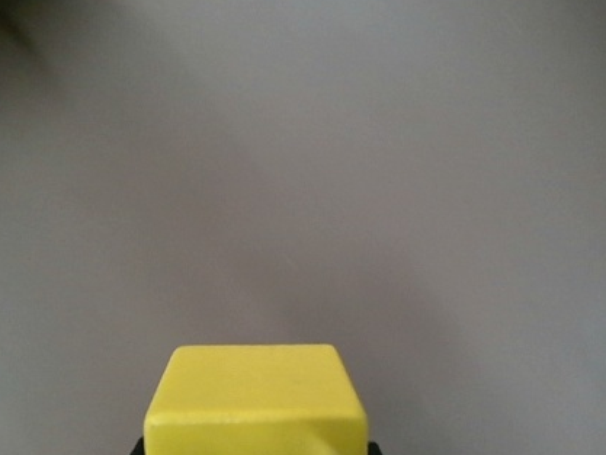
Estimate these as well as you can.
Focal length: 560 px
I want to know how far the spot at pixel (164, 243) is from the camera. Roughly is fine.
0.49 metres

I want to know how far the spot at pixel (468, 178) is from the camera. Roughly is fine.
0.45 metres

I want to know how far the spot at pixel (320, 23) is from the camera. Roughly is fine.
0.45 metres

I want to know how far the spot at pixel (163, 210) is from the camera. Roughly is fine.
0.49 metres

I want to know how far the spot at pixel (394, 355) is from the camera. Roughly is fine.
0.48 metres

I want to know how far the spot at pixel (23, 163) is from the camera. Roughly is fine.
0.50 metres

